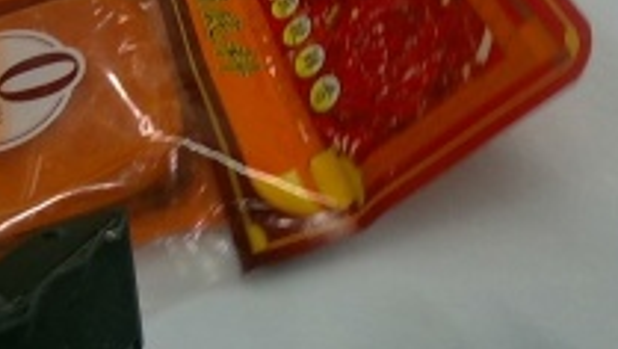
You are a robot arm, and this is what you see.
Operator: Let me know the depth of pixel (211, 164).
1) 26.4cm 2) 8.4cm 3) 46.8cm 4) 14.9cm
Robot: 4
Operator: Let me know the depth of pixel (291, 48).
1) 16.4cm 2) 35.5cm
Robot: 1
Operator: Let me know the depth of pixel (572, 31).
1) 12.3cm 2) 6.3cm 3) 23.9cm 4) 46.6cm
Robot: 1
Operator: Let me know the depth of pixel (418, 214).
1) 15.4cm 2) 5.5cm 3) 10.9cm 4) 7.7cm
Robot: 1
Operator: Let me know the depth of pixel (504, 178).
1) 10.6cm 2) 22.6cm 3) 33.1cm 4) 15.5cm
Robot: 4
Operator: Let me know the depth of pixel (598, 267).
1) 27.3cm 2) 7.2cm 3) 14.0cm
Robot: 3
